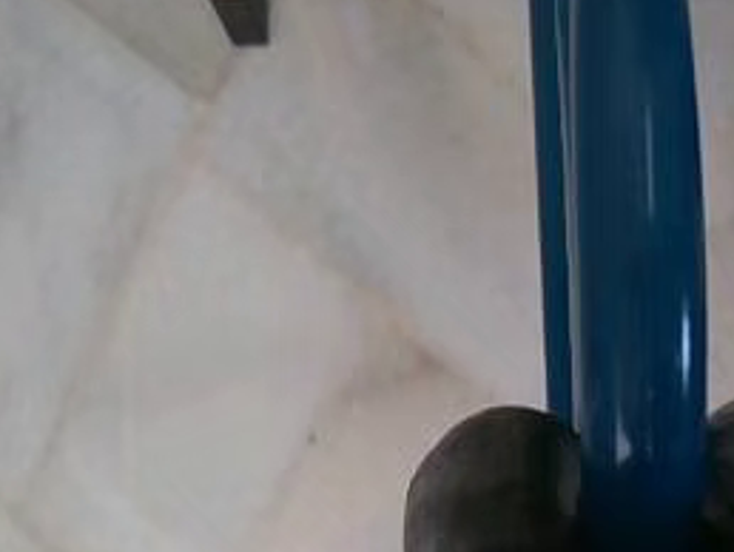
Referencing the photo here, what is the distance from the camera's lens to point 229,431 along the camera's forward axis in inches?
26.72

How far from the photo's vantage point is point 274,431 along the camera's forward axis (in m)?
0.67

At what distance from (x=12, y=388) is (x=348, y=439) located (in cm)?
21.4

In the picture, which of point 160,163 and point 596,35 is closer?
point 596,35

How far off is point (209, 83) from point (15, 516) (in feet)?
0.96

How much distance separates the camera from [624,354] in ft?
0.25

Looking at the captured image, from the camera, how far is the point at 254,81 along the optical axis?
65.5 cm

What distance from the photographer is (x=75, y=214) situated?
2.288 feet

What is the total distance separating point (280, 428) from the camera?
0.66 meters

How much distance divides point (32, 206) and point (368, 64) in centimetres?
22.0

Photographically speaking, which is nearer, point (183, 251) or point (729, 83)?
point (729, 83)

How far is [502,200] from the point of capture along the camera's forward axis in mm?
614

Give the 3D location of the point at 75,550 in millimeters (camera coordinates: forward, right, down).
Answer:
(719, -179, 171)

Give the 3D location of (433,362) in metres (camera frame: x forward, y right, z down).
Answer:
(0.629, 0.037, 0.048)

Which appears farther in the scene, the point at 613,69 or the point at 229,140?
the point at 229,140

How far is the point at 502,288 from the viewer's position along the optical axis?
615 millimetres

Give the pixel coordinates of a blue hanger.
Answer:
[618, 83]

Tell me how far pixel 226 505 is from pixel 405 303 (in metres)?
0.17
